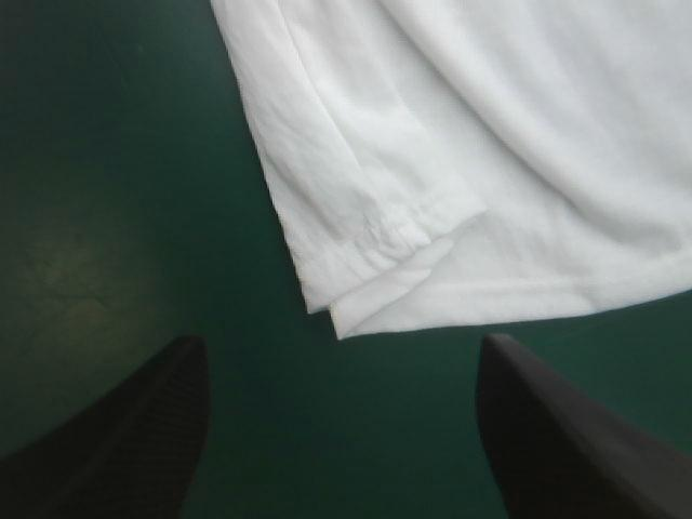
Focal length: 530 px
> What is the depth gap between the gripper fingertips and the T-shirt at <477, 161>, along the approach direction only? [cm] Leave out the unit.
11.5
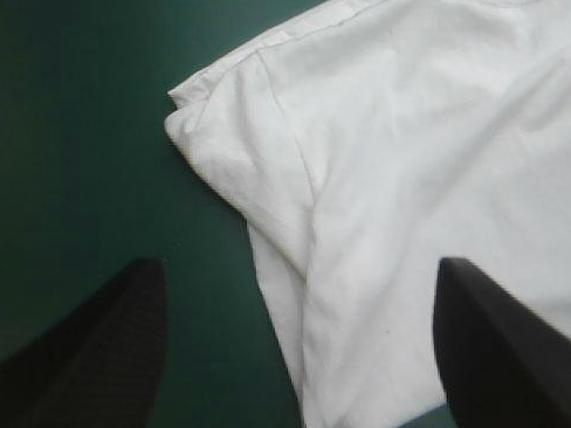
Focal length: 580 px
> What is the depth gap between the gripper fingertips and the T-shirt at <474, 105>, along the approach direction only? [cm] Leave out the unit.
30.2
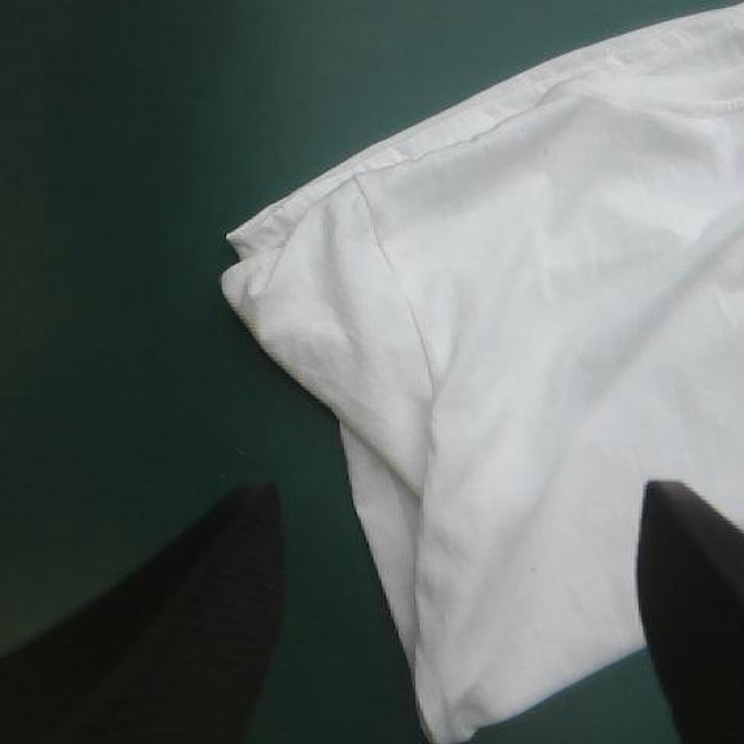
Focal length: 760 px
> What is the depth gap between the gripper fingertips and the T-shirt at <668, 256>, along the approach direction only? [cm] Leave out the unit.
28.9
